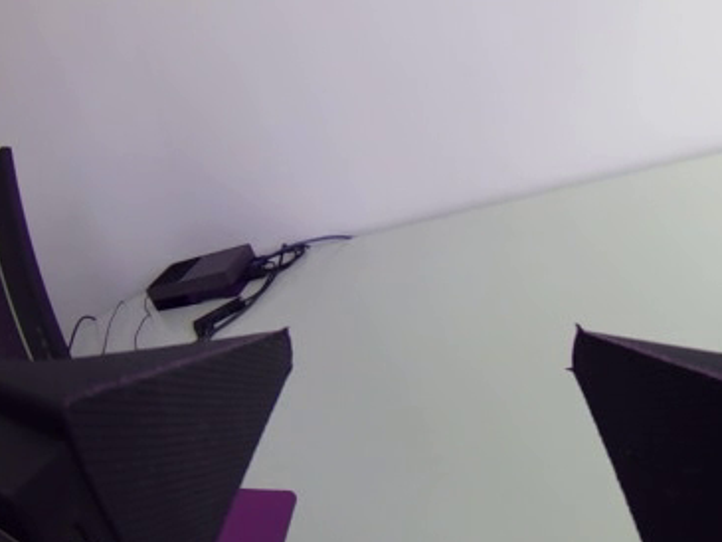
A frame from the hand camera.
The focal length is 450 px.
### Which is closest to the camera between the black box at (x=202, y=273) and pixel (x=317, y=455)?
pixel (x=317, y=455)

### What distance separates pixel (x=535, y=86) from the camera in mm?
661 mm

### Judging from the image, how far is the black box at (x=202, y=273) from pixel (x=535, y=86) in mm?
701 mm

### What is the distance between the camera and pixel (x=422, y=420) in mm?
420 mm

### Which is farther out, pixel (x=90, y=347) or pixel (x=347, y=479)?
pixel (x=90, y=347)

